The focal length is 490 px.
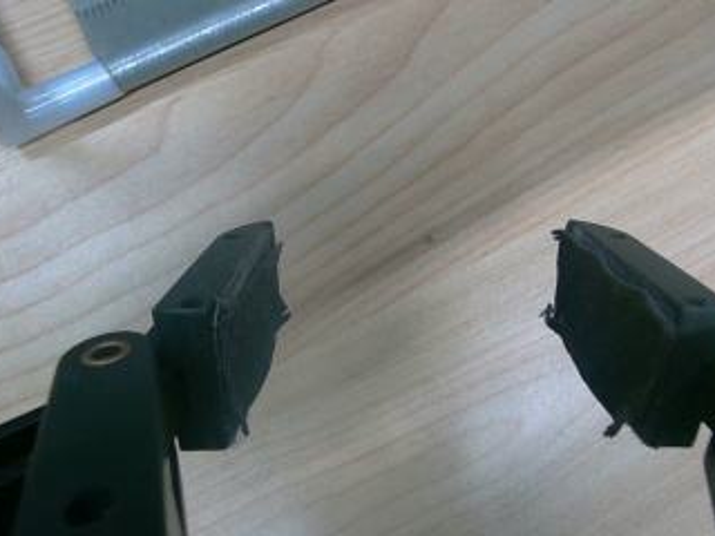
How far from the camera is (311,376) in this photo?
5.51 inches

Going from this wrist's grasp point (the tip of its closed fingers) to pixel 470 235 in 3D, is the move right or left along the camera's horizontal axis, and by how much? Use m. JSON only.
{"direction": "right", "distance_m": 0.023}

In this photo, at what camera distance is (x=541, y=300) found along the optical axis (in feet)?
0.473

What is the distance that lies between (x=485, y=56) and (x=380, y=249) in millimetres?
73

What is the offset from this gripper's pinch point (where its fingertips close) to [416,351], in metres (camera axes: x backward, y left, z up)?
(-0.034, -0.006, -0.029)

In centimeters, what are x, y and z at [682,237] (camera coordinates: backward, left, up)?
(-14.8, -10.4, 1.0)

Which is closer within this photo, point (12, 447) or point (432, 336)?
point (12, 447)

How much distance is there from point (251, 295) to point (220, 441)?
0.084 feet

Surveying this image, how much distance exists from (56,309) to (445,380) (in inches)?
4.44

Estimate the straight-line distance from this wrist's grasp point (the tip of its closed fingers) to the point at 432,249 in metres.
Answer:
0.040

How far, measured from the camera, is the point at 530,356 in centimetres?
14.2

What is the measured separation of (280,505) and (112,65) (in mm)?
132

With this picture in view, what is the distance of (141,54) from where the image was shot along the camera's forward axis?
144mm

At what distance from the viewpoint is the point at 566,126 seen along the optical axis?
0.501 ft

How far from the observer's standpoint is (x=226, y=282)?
0.084m

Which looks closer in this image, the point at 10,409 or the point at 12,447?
the point at 12,447

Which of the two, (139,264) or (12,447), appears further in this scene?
(139,264)

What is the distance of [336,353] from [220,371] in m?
0.066

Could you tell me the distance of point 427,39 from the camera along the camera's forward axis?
0.156 m

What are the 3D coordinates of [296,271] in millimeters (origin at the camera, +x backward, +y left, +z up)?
(-144, 18, -1)

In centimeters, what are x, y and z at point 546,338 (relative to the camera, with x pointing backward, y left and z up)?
(-14.2, -5.7, -2.1)

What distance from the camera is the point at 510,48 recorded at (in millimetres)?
156

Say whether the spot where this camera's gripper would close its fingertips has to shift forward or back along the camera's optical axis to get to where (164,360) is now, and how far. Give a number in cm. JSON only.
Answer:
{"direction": "back", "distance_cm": 3.0}

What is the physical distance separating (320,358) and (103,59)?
105mm

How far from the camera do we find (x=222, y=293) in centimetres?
8.1
